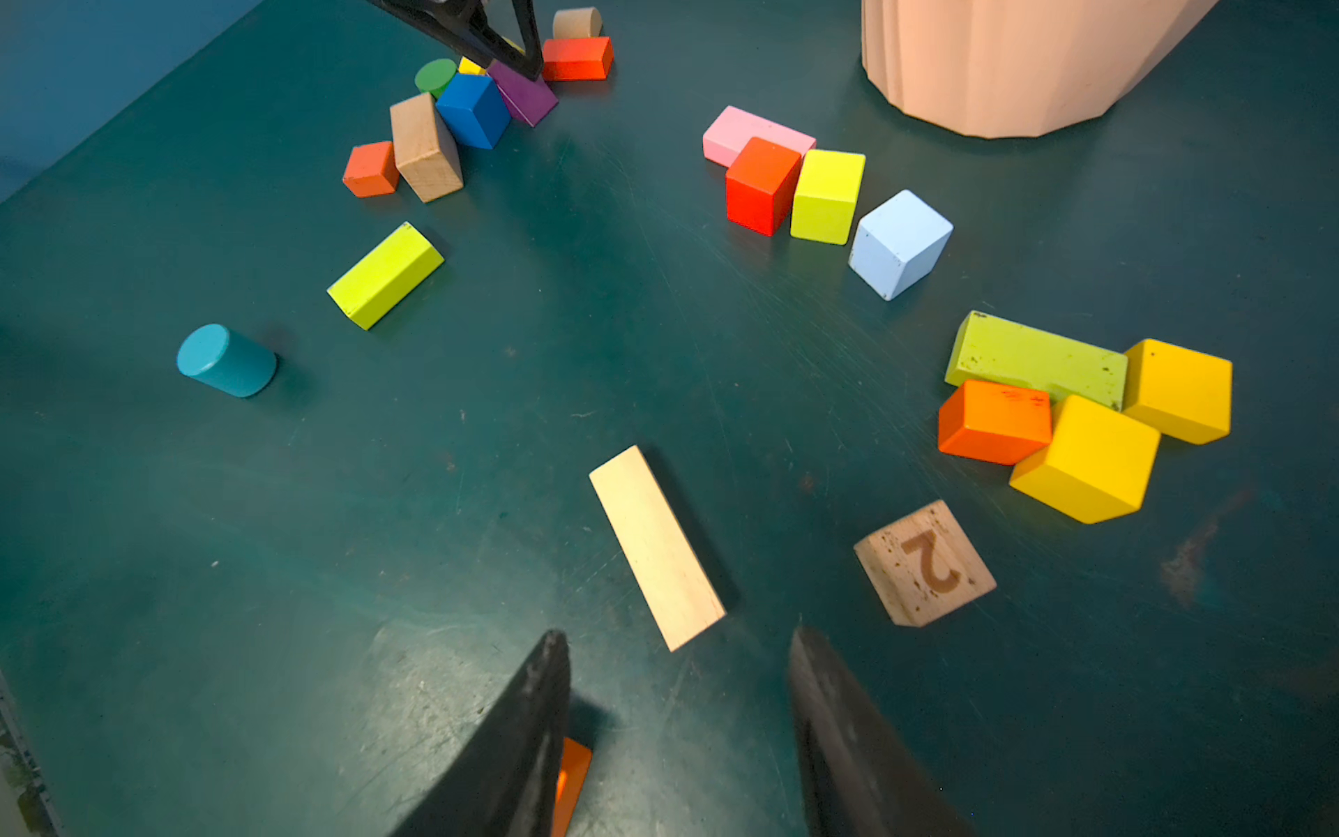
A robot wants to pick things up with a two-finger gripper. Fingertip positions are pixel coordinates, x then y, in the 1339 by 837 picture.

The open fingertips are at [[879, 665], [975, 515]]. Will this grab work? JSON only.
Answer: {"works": true}

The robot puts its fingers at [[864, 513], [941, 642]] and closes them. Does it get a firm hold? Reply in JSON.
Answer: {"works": true}

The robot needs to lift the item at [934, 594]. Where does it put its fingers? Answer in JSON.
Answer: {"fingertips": [[877, 481], [946, 674]]}

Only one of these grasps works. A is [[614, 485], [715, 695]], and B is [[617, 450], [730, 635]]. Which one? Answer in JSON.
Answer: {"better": "B", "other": "finger_hits_object"}

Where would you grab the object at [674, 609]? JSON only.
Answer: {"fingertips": [[609, 575], [702, 513]]}

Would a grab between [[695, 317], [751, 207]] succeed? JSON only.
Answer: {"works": false, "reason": "finger_hits_object"}

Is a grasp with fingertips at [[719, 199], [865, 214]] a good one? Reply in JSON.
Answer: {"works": true}

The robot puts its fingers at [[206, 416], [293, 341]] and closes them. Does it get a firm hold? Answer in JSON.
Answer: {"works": true}

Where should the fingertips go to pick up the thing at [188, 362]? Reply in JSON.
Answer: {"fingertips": [[212, 411], [275, 331]]}

